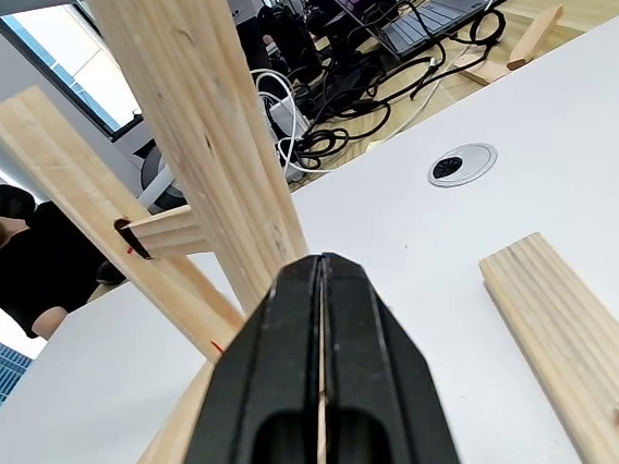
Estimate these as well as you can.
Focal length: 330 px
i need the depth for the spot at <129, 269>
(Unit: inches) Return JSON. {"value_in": 7.6}
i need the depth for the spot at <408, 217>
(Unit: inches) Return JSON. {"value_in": 11.1}
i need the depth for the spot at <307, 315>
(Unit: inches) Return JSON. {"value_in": 2.7}
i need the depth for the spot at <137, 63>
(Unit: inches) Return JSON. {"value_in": 4.1}
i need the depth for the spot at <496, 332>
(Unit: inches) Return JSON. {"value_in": 6.8}
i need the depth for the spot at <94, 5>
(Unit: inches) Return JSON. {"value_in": 3.9}
